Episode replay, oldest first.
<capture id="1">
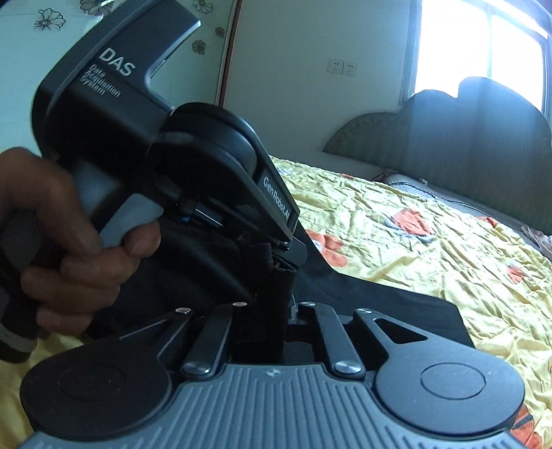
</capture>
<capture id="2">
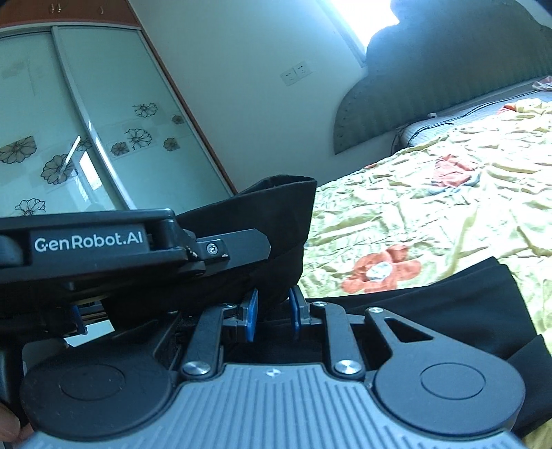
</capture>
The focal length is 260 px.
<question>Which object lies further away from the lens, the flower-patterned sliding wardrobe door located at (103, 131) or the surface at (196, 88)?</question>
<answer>The surface at (196, 88)</answer>
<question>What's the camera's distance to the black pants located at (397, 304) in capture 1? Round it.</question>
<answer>Approximately 24 centimetres</answer>
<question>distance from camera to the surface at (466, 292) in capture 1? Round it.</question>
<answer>Approximately 28 centimetres</answer>
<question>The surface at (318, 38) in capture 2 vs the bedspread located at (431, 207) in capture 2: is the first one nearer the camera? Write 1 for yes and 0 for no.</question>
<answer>0</answer>
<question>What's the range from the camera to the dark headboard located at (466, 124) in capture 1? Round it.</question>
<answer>Approximately 110 centimetres</answer>
